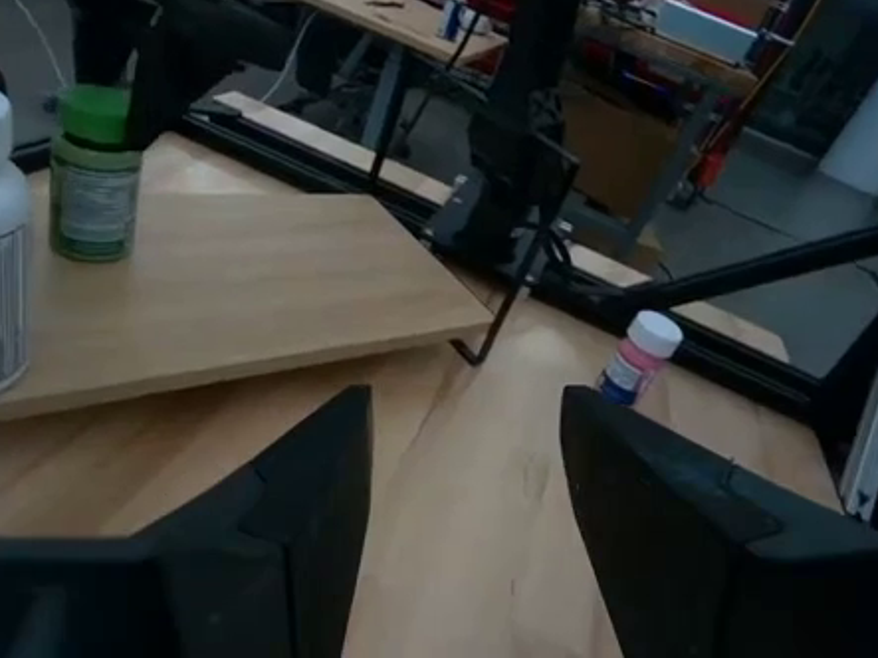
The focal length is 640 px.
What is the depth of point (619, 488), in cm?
8.3
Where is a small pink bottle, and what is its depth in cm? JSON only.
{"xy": [653, 341], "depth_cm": 49.7}
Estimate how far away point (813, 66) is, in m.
5.095
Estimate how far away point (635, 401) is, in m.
0.529
